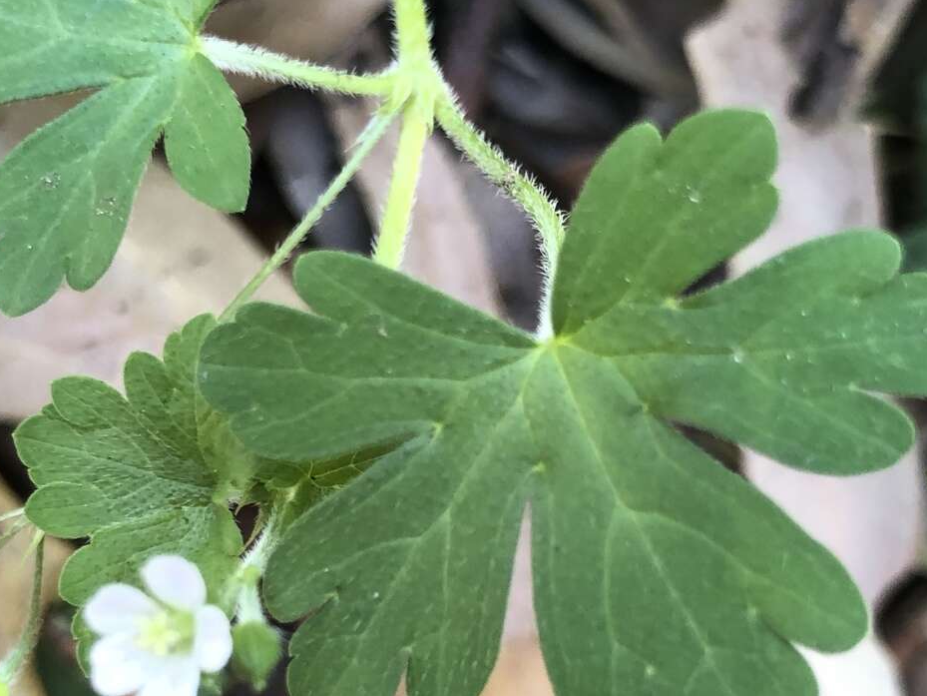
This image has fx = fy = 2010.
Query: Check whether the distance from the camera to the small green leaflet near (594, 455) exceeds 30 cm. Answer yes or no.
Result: No.
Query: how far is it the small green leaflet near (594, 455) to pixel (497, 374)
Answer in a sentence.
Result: A straight line from the small green leaflet near (594, 455) to pixel (497, 374) would be 0.8 cm long.
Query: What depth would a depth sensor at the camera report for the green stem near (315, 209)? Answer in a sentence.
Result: Measured from the camera, the green stem near (315, 209) is 12.4 cm away.
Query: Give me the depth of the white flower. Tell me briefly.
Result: The depth of the white flower is 11.4 cm.
